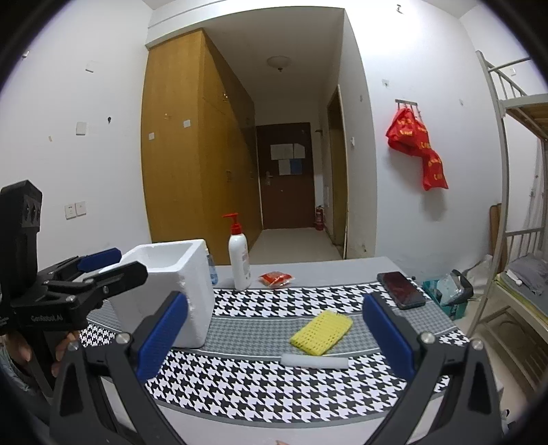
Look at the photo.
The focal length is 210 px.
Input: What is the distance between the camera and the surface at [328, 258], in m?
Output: Looks like 2.58 m.
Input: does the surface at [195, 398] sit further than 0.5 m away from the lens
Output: No.
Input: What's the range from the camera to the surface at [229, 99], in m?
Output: It's 2.08 m away.
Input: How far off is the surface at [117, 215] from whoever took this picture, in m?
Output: It's about 1.23 m away.
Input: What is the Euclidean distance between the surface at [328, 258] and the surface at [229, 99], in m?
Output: About 2.32 m, straight-line.
